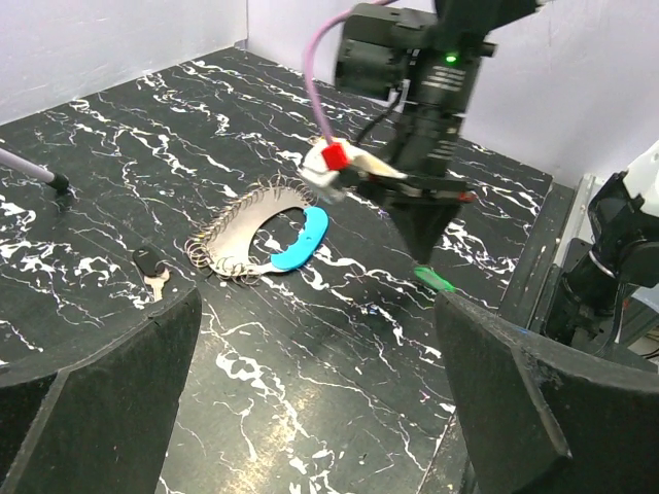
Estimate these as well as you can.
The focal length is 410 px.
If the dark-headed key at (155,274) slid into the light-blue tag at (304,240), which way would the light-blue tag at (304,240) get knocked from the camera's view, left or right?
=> right
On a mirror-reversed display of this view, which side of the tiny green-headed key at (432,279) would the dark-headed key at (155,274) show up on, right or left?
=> right
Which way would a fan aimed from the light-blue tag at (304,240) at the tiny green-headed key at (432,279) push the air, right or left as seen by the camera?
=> right
